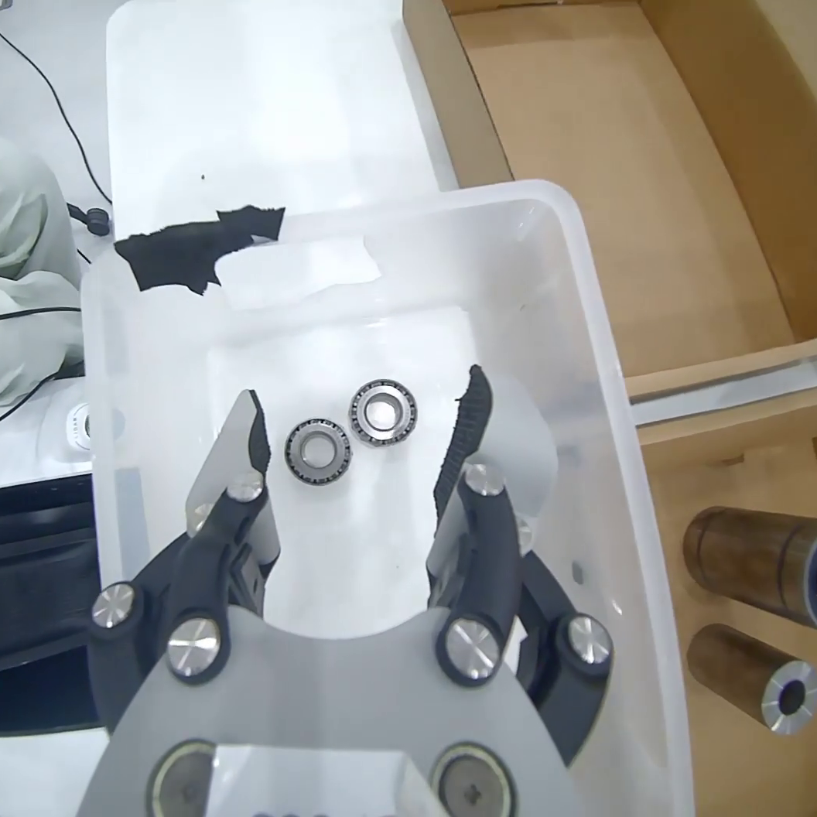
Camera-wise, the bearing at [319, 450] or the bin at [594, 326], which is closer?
The bin.

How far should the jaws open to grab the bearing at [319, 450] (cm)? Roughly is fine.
That'd be about 4 centimeters.

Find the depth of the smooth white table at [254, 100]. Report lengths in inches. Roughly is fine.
Looks like 10 inches.

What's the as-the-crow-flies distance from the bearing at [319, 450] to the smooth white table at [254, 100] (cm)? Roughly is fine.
About 26 centimeters apart.

